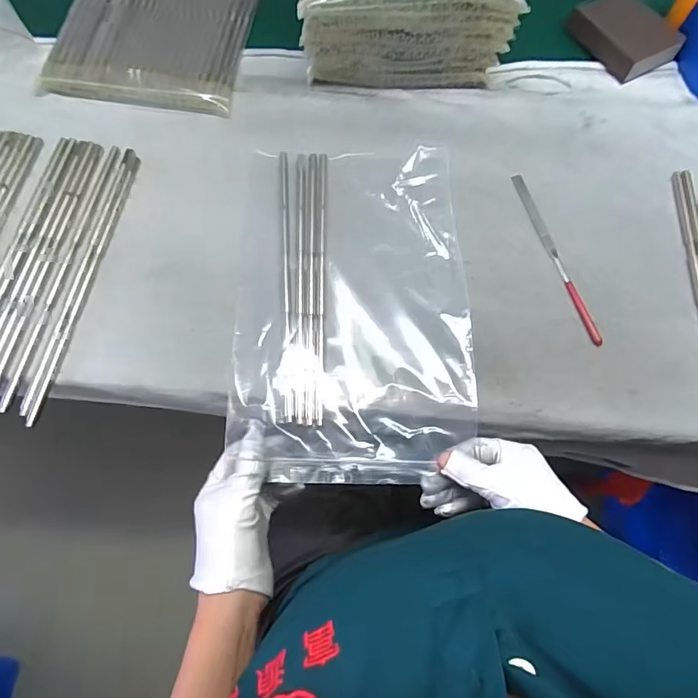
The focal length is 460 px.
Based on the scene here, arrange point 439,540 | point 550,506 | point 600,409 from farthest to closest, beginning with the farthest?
point 600,409
point 550,506
point 439,540

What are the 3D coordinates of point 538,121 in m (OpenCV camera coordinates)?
(0.188, -0.225, 0.459)

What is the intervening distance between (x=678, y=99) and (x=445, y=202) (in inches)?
10.92

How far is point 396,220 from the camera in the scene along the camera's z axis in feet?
1.38

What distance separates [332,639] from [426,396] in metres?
0.20

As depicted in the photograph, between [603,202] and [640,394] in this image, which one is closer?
[640,394]

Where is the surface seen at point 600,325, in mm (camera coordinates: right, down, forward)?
(215, -20, 398)

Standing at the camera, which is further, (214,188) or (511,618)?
(214,188)

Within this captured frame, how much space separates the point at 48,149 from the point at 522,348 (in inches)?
18.52

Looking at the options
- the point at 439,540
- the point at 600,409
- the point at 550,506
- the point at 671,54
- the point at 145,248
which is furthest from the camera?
the point at 671,54

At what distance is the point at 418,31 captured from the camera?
1.370ft

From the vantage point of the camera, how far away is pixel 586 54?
0.49 metres

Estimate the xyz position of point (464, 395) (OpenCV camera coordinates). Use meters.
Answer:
(0.093, 0.038, 0.375)

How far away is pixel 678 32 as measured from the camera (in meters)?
0.46

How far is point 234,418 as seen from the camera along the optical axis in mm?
366

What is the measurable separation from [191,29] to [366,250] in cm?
30.8

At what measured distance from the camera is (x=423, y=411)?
376 millimetres

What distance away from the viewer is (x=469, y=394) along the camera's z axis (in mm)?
375

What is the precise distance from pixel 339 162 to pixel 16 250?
0.30 metres

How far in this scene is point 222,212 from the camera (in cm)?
43.0

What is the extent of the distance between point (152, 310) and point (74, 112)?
0.752 feet

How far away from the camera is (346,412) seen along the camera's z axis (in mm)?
371
